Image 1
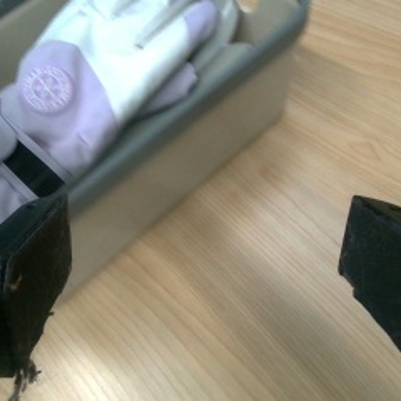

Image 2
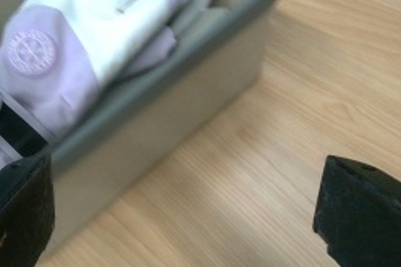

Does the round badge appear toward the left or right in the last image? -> left
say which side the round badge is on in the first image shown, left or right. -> left
